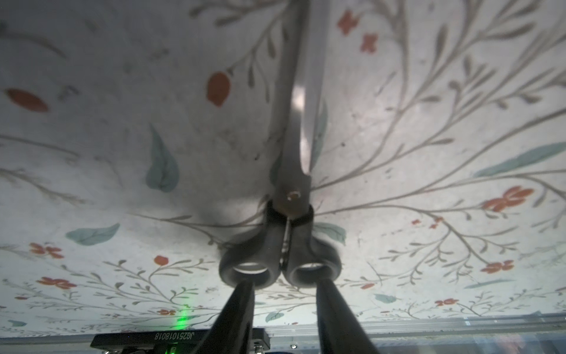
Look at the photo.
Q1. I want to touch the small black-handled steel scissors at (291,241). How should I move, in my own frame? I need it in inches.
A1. Right: 0.2 inches; up: 1.0 inches; forward: 0.1 inches.

